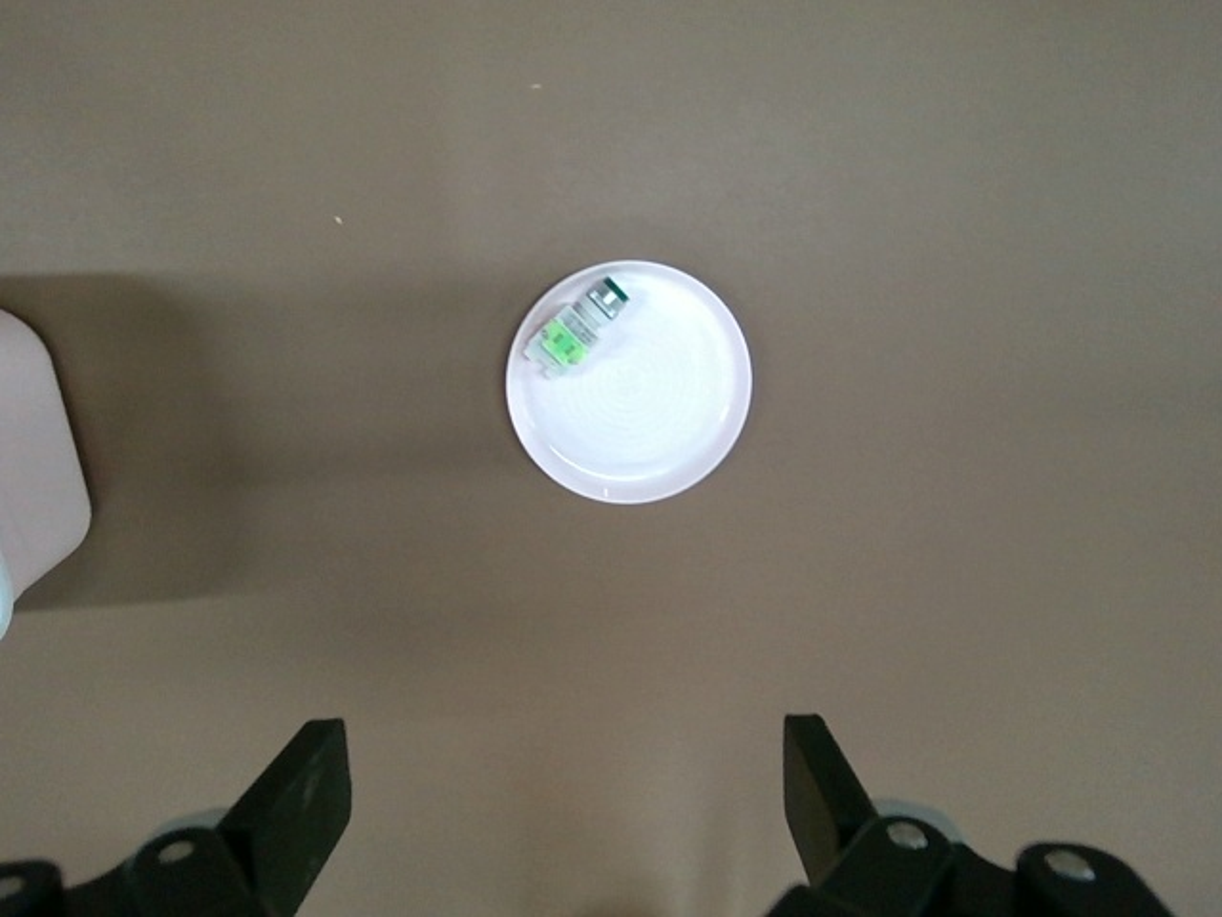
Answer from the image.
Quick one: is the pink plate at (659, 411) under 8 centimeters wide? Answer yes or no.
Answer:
No
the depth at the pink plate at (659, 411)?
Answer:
57.7 centimeters
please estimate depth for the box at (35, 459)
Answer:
49.6 centimeters
